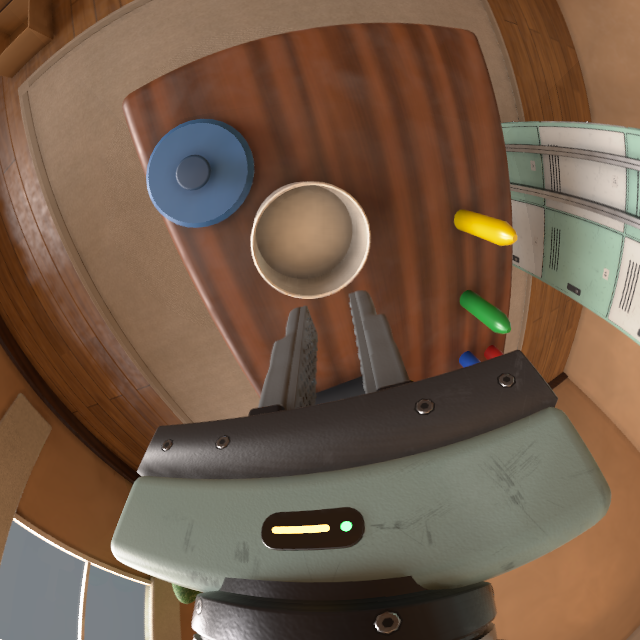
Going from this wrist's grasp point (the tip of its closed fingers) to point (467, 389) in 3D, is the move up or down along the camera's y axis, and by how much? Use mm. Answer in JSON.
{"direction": "down", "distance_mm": 19}

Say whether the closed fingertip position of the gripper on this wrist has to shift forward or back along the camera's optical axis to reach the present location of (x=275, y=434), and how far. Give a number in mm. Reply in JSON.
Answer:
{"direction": "back", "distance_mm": 90}

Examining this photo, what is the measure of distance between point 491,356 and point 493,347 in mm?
18

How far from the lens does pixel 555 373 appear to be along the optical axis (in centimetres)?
210.6

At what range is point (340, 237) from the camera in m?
0.290

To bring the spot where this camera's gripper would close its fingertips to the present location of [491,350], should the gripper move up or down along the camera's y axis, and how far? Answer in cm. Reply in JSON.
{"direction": "down", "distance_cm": 5.7}

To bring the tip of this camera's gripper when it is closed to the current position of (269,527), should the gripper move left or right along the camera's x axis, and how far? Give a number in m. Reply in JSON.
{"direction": "left", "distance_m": 0.016}

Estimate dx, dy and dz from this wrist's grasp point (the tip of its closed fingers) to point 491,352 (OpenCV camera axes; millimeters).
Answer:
(297, 61, 270)

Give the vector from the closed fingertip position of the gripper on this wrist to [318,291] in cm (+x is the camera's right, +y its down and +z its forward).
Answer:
(-0.8, -2.5, 12.1)

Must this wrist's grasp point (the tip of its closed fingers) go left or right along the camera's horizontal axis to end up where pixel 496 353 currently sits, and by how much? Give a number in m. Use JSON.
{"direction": "right", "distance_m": 0.302}

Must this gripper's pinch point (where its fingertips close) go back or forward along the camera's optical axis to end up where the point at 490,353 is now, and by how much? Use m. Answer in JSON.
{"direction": "forward", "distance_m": 0.271}

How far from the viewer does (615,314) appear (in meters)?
0.466

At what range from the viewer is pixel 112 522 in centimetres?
113.1

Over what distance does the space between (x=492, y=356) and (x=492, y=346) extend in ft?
0.070

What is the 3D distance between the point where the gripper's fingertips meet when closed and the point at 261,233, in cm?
16.2

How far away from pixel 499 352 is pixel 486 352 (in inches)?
1.02

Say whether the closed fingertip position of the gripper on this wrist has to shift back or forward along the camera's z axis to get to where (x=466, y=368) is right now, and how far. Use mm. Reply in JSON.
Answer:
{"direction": "back", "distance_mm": 92}

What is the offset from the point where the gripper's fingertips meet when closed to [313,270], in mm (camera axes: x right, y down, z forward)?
(-14, -52, 150)

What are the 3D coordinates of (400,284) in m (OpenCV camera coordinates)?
(0.101, -0.045, 0.336)

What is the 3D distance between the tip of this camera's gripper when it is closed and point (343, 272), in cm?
14.0
